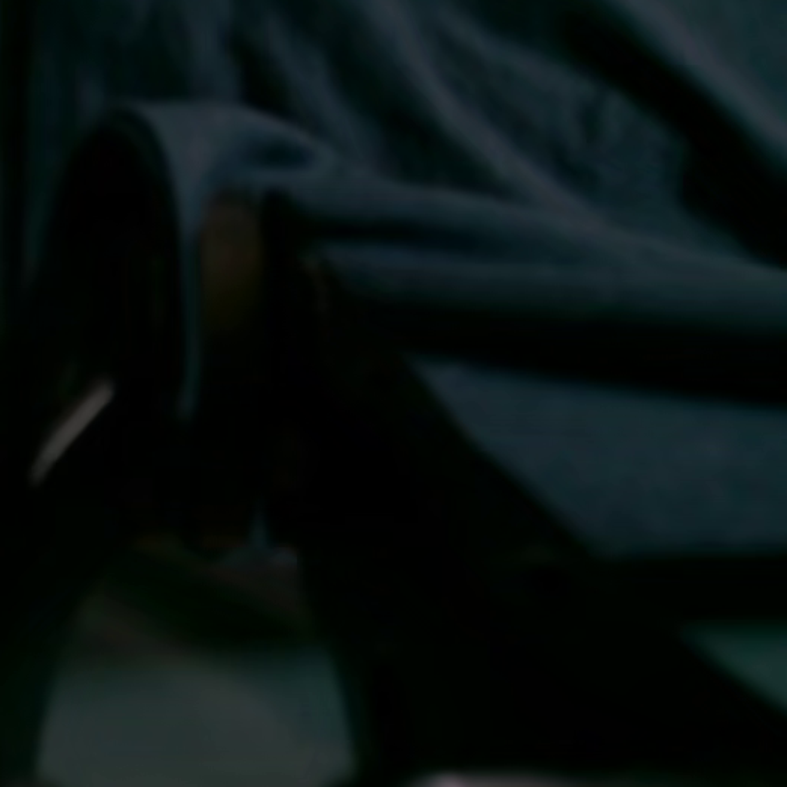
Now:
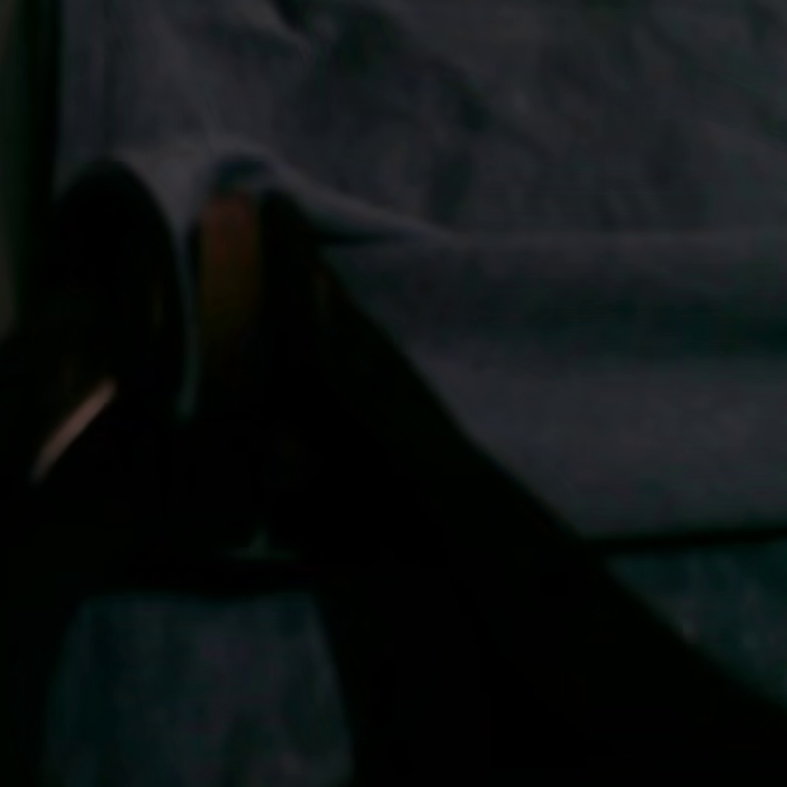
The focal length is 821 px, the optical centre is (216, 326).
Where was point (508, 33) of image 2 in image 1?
out of view
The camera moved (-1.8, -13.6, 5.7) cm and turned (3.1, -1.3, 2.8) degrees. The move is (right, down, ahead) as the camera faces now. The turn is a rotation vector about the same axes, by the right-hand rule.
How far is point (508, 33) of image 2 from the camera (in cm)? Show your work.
Match in image 1: out of view, so can't triangulate
Depth by eye: about 17.1 cm
